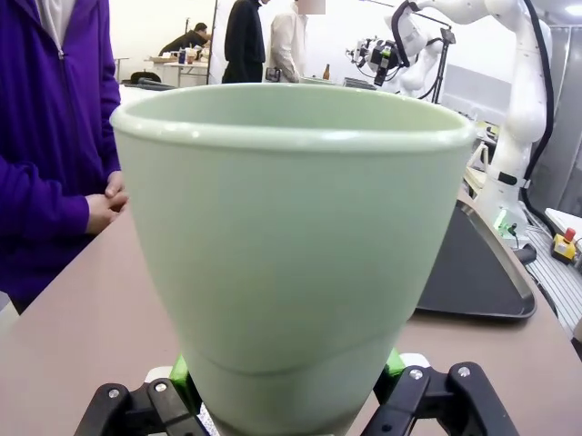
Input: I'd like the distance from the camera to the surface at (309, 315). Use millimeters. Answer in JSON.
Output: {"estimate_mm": 65}
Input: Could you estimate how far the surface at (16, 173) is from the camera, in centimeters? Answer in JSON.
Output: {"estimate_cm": 35.3}
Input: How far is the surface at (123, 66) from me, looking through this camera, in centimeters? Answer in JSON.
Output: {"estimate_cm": 332.7}
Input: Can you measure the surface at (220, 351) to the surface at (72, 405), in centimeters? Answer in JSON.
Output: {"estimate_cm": 19.1}
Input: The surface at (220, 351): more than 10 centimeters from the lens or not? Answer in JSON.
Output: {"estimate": false}
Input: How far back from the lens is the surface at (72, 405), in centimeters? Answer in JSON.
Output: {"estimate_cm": 17.3}
